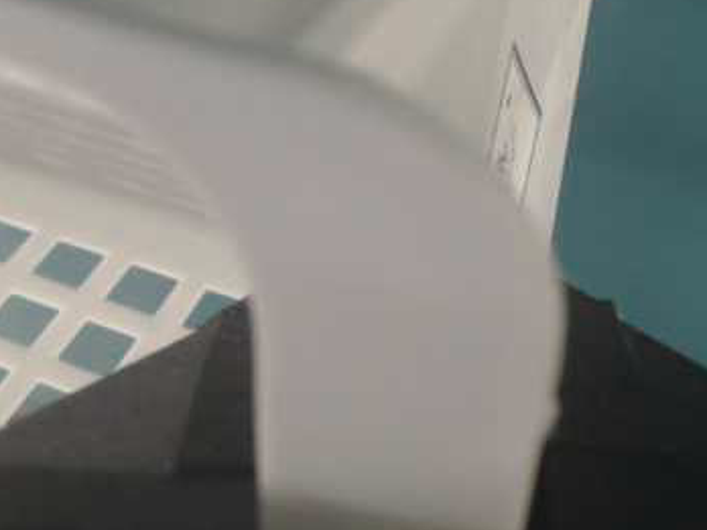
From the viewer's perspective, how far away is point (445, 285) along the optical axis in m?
0.080

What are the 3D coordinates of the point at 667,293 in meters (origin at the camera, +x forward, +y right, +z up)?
(0.457, 0.108, -0.010)

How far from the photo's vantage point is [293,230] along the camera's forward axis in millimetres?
79

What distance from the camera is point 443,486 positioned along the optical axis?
0.286 feet

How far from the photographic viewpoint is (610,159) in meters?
0.439

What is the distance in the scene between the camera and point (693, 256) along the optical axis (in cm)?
44.4

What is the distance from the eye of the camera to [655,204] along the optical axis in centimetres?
44.0

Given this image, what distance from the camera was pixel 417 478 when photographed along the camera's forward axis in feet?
0.286

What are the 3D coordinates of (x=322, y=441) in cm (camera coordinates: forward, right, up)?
(8.7, -0.2, -1.2)

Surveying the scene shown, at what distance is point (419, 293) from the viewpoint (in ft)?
0.264

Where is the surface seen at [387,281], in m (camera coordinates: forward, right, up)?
(0.080, 0.002, -0.001)

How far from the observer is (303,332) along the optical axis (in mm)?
83
